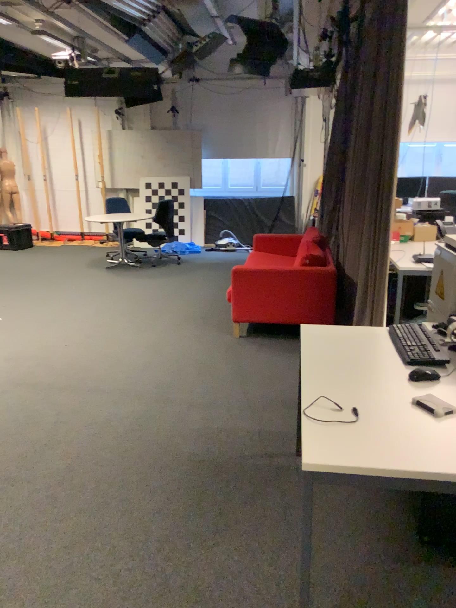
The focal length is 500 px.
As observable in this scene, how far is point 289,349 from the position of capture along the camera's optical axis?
4203mm

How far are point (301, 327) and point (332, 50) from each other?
90.3 inches

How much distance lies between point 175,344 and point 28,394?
126 cm

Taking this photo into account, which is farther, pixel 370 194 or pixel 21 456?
pixel 370 194

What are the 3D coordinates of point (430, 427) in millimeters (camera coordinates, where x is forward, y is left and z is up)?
(1539, -620, -398)

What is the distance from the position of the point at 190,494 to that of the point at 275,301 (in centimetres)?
222

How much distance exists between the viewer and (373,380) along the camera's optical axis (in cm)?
187

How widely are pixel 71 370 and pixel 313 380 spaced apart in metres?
2.41

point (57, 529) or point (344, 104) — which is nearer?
point (57, 529)

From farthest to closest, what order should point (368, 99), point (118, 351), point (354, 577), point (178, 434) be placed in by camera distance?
1. point (118, 351)
2. point (368, 99)
3. point (178, 434)
4. point (354, 577)

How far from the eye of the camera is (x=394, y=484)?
2.12 meters

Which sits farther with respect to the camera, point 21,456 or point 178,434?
point 178,434

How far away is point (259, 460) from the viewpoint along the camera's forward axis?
8.64ft

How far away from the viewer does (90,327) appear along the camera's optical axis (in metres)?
4.64

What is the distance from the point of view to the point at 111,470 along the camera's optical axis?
2.55 meters

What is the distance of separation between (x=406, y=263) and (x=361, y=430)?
266 centimetres

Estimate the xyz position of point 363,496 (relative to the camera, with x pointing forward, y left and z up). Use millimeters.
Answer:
(2314, -627, -915)

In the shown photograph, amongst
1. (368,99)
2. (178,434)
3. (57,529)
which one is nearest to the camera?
(57,529)

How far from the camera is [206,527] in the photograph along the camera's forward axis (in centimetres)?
215

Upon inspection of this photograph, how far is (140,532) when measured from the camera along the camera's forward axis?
6.95ft

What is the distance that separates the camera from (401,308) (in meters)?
4.21

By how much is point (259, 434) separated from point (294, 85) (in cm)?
268

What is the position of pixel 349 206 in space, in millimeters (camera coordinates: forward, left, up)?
(3996, -970, 720)
